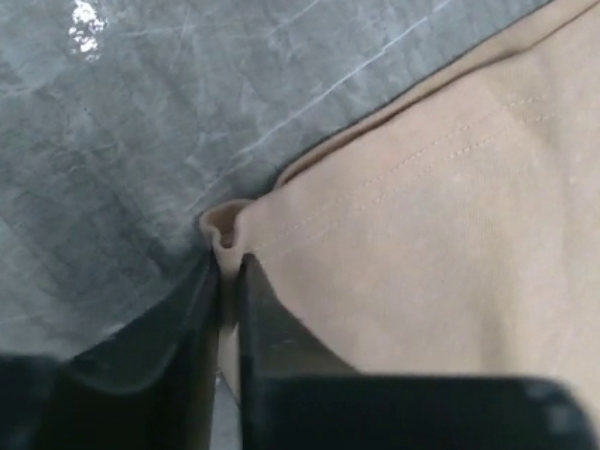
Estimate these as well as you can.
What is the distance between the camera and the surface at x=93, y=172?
13.0 centimetres.
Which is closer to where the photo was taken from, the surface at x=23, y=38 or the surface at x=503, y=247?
The surface at x=23, y=38.
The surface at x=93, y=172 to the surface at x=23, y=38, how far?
3.4 centimetres.
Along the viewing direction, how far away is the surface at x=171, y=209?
14.2 centimetres.
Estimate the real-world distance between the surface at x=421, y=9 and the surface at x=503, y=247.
8.9 centimetres.
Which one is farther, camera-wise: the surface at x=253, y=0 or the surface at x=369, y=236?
The surface at x=369, y=236.
